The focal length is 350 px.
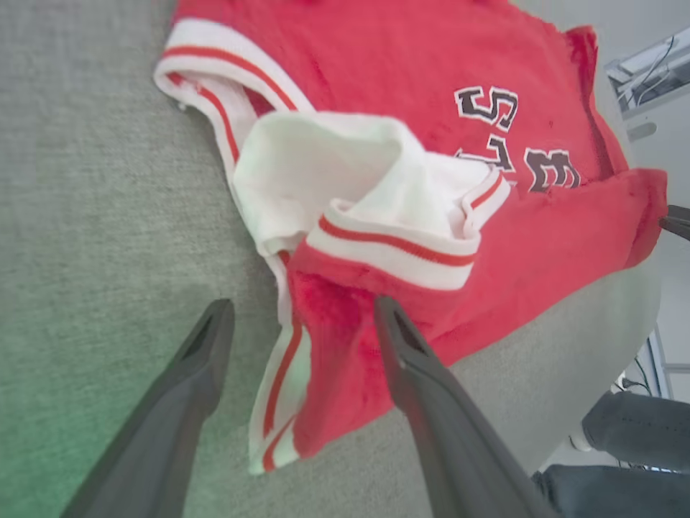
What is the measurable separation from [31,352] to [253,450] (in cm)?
7.6

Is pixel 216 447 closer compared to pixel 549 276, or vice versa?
pixel 216 447

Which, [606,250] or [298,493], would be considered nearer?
[298,493]

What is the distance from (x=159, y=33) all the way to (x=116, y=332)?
112 mm

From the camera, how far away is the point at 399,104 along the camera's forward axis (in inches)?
7.49

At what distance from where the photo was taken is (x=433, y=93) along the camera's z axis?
211mm

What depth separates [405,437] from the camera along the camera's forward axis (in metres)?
0.17

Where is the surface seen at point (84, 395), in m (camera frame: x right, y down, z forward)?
(-0.075, 0.040, 0.094)

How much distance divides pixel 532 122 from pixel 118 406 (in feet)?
1.03

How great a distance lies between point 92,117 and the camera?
106mm

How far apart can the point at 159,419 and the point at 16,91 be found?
112mm

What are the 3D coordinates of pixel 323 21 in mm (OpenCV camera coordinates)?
(-10, -117, 168)

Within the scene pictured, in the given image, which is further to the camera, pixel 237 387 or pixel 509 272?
pixel 509 272

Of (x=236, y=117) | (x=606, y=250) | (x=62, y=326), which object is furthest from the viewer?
(x=606, y=250)

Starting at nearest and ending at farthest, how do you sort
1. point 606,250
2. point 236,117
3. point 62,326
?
point 62,326 → point 236,117 → point 606,250

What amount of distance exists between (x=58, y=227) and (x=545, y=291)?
0.28 meters

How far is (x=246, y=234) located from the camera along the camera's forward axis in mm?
129

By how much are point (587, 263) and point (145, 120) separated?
328 mm

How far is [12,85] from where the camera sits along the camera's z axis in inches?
3.74

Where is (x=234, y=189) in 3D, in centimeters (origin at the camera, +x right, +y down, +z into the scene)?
(-4.1, -2.6, 12.6)

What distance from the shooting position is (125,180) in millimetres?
109

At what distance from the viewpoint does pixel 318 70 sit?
0.506ft

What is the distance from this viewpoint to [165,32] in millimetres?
126
